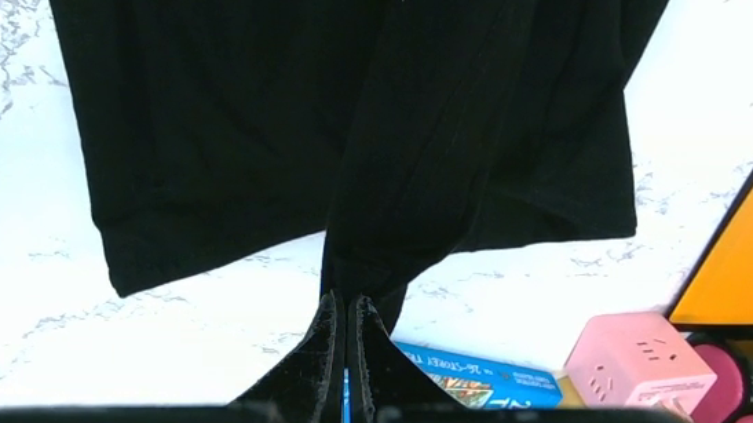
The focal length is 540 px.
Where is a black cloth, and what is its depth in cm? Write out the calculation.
Position in the image: (333, 76)
Edges: (76, 115), (624, 115)
Span in pixels = 624 - 76 = 548 px
True span ≈ 23.1 cm
Distance from the camera = focal length × true span / span in pixels = 540 × 23.1 / 548 = 22.8 cm
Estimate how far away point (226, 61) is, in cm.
20.7
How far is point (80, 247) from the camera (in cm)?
25.8
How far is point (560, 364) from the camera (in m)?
0.403
